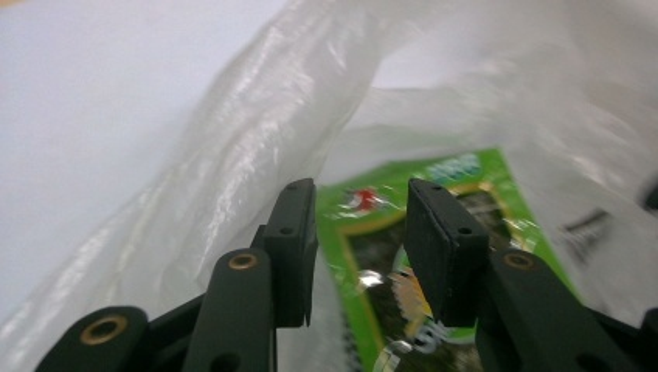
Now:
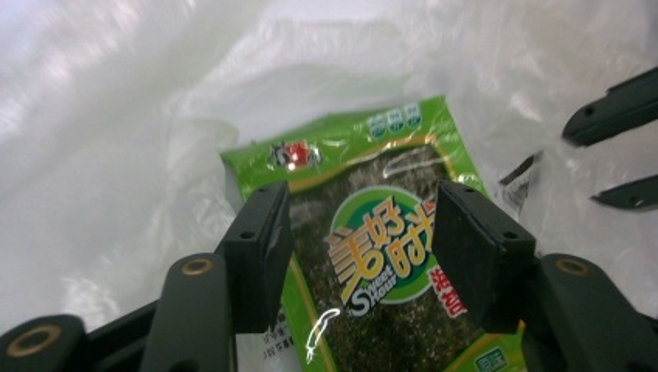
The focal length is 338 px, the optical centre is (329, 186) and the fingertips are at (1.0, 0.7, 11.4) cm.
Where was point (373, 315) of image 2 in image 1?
[438, 353]
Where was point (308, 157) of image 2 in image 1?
[374, 201]
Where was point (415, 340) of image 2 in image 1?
out of view
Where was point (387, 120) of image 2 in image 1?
[446, 168]
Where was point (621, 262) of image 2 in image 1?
out of view
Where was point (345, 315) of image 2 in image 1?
[410, 350]
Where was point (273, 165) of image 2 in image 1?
[344, 207]
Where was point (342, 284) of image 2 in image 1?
[407, 320]
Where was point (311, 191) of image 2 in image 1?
[378, 233]
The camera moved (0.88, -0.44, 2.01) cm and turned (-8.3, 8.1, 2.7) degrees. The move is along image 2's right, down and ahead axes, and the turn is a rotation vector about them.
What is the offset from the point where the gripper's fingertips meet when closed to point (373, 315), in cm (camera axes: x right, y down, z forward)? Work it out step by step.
In image 1: (438, 353)
Lens distortion: small
Without the rotation = (438, 353) rotated by (8.3, -8.1, -2.7) degrees = (389, 288)
Disparity in y = 288 − 315 = -27 px
Pixels from centre = 288 − 186 = 102 px
Depth = (focal length × move down − pixels from centre × move ahead) / disparity = (338 × (-0.44) − 102 × 2.01) / (-27) = (-148.72 − 205.02) / (-27) = -353.74 / (-27) = 13.1 cm
Right of the camera = (x − centre x) × depth / focal length = (373 − 329) × 13.1 / 338 = 1.7 cm
Down from the camera = (y − centre y) × depth / focal length = (315 − 186) × 13.1 / 338 = 5.0 cm
From the fingertips = (right, down, depth) − fingertips = (1.7, 5.0, 13.1) − (1.0, 0.7, 11.4) = (0.7, 4.3, 1.7) cm
If I closed now, would that point be between the fingertips? no
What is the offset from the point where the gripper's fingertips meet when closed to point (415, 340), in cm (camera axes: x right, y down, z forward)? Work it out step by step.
In image 1: out of view, so can't triangulate
Depth by eye ≈ 13.0 cm
Right of the camera = (x − centre x) × depth / focal length = (415 − 329) × 13.0 / 338 = 3.3 cm
Down from the camera = (y − centre y) × depth / focal length = (340 − 186) × 13.0 / 338 = 5.9 cm
From the fingertips = (right, down, depth) − fingertips = (3.3, 5.9, 13.0) − (1.0, 0.7, 11.4) = (2.3, 5.2, 1.6) cm
If I closed now, would that point be between the fingertips? no
